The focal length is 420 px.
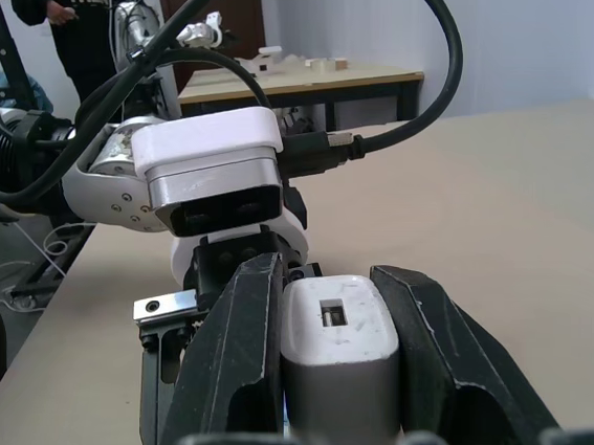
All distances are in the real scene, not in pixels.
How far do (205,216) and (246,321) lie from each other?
0.088 metres

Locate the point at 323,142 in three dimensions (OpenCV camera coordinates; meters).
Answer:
(0.010, -0.031, 0.162)

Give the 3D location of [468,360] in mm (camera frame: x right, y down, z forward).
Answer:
(26, 21, 61)

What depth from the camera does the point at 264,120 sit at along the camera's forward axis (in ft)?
0.449

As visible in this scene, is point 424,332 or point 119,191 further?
point 119,191

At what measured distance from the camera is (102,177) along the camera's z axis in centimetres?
22.8

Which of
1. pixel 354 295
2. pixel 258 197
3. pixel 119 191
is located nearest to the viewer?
pixel 354 295

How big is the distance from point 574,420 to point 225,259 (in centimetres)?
15.8

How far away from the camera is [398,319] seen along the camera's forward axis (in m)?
0.077

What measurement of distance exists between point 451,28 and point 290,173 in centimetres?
8.8

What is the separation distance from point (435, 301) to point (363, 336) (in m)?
0.015

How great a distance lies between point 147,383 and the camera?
15.2 centimetres

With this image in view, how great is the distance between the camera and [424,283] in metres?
0.076

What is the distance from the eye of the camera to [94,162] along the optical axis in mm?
237

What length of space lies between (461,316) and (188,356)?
4.4 centimetres

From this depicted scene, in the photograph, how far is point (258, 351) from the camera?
0.199 ft

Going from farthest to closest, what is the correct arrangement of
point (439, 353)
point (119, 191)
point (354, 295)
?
point (119, 191) → point (354, 295) → point (439, 353)

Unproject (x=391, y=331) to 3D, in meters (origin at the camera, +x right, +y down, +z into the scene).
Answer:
(0.018, 0.020, 0.076)

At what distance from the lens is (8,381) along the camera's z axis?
220 mm

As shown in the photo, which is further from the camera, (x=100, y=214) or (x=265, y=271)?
(x=100, y=214)

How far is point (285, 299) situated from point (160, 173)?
0.209ft

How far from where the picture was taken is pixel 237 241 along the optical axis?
184 millimetres

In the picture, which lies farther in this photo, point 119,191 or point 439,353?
point 119,191
